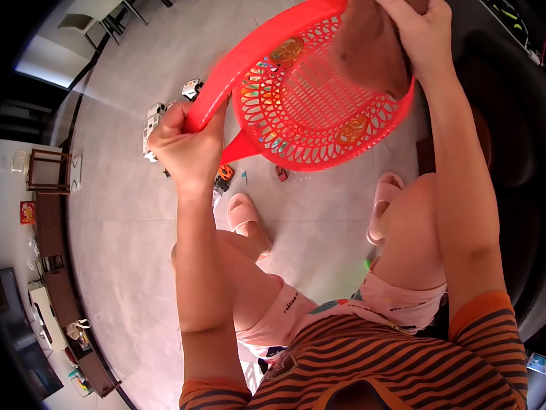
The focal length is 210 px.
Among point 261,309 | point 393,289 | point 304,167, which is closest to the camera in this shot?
point 393,289

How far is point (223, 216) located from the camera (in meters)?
0.776

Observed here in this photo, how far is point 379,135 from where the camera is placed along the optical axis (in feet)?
1.126

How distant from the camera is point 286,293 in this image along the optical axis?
39.4cm

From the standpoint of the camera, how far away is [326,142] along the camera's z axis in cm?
47.1

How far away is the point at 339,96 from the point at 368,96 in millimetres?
70

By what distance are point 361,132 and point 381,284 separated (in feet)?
0.988

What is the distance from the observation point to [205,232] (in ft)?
0.748

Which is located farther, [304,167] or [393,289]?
[304,167]

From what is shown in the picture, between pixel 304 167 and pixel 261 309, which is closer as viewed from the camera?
pixel 261 309

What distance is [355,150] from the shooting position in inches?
15.37

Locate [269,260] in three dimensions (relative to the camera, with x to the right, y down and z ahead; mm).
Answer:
(-17, 198, 734)

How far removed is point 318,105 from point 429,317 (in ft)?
1.769

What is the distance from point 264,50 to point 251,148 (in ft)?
1.249

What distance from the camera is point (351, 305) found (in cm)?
33.6

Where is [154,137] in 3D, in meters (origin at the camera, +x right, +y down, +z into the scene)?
(-0.114, -0.063, 0.168)

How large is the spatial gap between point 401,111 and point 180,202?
362 mm

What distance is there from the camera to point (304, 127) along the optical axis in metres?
0.525

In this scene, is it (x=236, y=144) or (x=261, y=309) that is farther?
(x=236, y=144)

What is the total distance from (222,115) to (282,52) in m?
0.339

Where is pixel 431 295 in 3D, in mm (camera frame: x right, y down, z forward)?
(255, 150, 249)

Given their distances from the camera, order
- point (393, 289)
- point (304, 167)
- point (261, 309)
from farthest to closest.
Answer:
point (304, 167) > point (261, 309) > point (393, 289)

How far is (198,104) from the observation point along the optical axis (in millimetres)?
167
